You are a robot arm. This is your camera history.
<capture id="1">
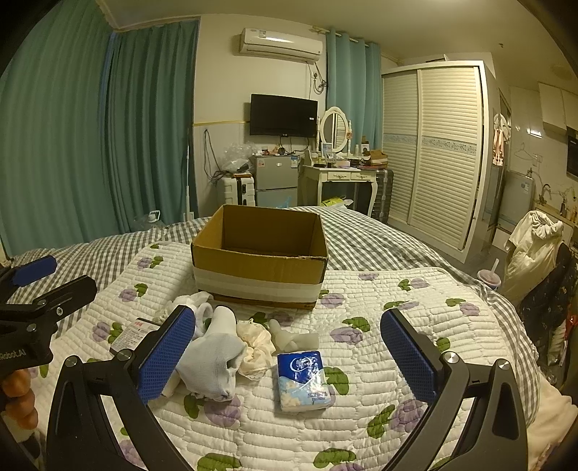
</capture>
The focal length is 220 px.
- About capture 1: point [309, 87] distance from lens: 200 centimeters
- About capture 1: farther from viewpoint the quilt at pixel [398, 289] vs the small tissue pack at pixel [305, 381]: The quilt
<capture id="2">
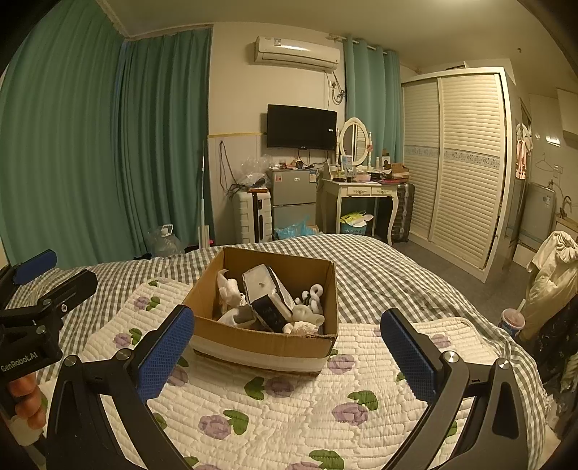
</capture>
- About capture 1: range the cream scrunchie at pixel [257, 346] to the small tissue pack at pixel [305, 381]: 8 centimeters
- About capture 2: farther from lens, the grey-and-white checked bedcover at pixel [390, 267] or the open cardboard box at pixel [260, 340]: The grey-and-white checked bedcover
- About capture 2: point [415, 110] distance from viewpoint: 197 centimeters
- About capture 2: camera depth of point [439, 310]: 38 centimeters
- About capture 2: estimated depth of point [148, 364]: 6 centimeters
